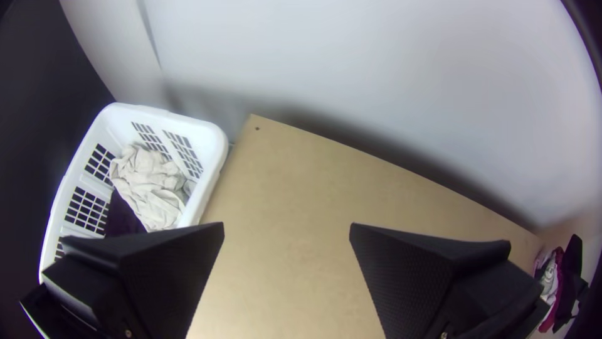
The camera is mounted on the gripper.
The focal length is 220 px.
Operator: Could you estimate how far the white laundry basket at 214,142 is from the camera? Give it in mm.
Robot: 327
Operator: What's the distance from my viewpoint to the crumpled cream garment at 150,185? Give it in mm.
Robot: 480
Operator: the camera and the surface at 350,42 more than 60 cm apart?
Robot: No.
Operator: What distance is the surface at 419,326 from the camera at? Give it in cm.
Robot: 4.8
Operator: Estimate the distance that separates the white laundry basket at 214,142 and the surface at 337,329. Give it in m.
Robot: 0.347
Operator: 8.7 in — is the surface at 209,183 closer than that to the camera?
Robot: No.
